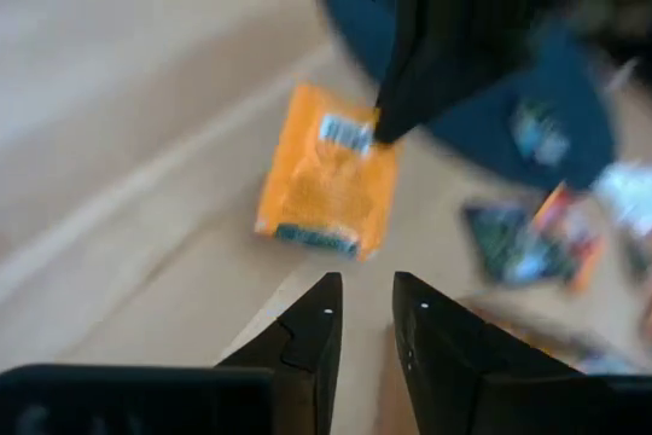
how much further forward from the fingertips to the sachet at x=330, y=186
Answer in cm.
Approx. 8.9 centimeters
